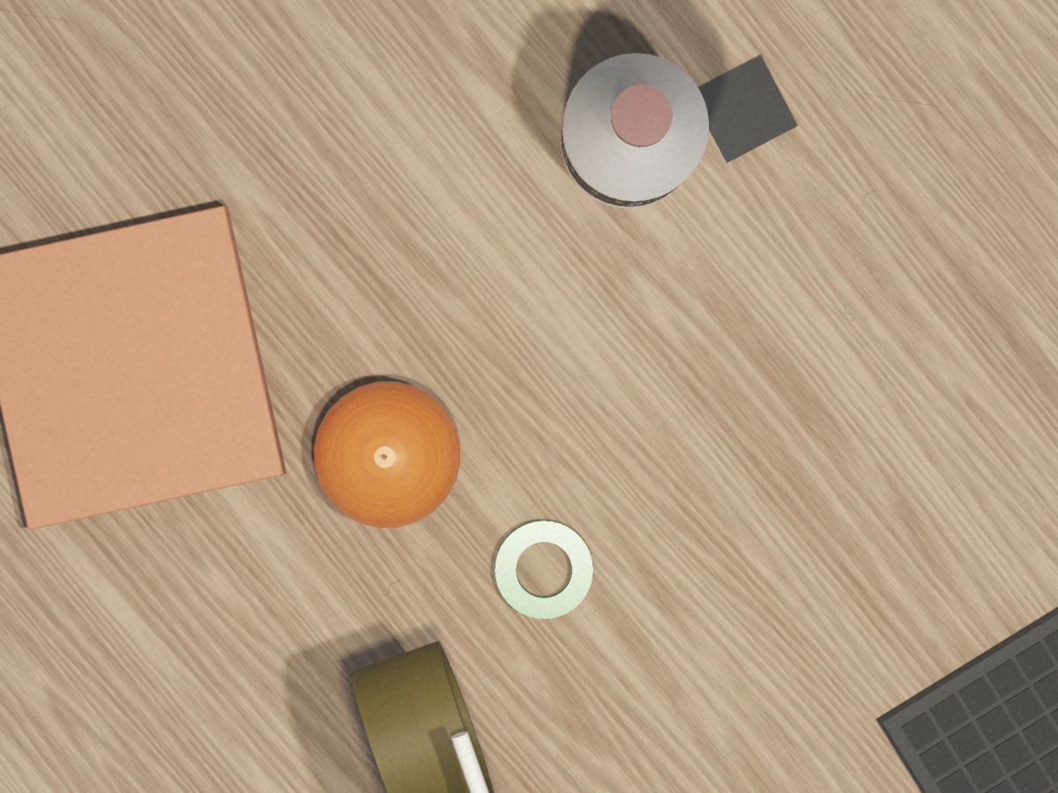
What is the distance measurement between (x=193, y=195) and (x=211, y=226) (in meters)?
0.035

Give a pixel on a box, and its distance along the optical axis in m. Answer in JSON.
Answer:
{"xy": [132, 369], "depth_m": 2.162}

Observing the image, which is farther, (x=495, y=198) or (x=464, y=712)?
(x=495, y=198)

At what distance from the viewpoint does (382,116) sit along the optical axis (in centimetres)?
218.6

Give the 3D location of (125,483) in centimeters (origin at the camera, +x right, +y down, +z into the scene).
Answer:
(-22.7, 4.9, 216.4)

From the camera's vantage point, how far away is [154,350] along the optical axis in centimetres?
216.2

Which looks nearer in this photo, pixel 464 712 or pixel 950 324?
pixel 464 712

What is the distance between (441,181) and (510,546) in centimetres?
21.2

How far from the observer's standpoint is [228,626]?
7.196 feet

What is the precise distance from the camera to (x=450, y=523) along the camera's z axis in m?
2.192

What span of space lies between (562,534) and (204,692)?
0.224 meters

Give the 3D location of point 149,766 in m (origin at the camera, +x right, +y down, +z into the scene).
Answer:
(-0.217, 0.211, 2.195)

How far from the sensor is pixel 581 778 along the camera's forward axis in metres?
2.195

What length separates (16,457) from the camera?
216.4 cm

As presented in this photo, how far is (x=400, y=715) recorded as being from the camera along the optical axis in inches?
77.44

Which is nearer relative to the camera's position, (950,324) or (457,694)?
(457,694)

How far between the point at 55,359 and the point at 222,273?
106mm

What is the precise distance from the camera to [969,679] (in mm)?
2179
